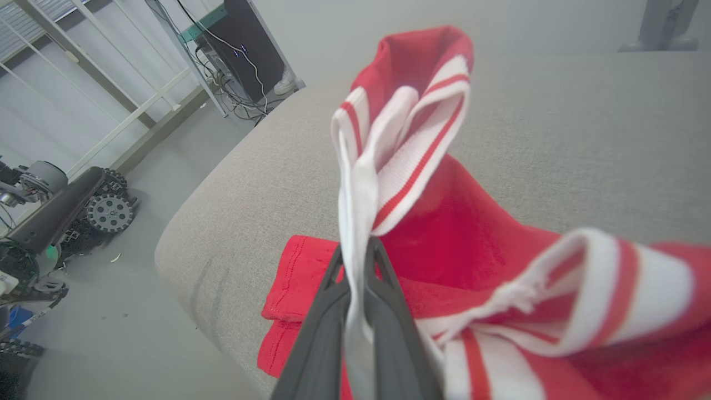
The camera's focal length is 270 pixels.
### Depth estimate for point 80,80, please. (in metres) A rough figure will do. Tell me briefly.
Maybe 1.4 m.

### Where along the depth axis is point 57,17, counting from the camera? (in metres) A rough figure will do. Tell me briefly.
Estimated at 1.3 m.

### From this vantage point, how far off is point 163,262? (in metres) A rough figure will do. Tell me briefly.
Around 0.4 m.

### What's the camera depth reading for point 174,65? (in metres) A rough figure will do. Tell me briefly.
Looks like 1.7 m.

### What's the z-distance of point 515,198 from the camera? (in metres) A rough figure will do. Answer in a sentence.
I'd say 0.2 m.

